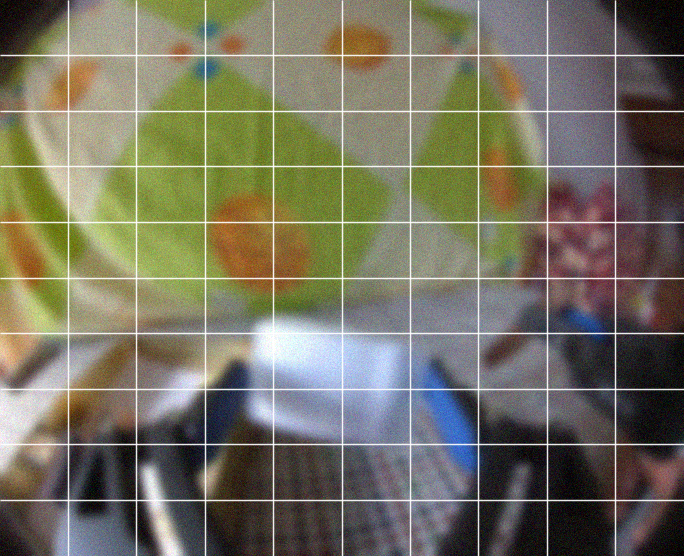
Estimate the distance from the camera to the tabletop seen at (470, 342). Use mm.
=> about 336 mm
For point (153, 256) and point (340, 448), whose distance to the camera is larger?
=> point (153, 256)
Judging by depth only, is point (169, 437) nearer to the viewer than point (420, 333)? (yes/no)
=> yes
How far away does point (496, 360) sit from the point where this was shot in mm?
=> about 167 mm
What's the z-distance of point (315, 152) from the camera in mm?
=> about 364 mm
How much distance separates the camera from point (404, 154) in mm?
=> about 408 mm
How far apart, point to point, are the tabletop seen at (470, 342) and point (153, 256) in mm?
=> about 498 mm
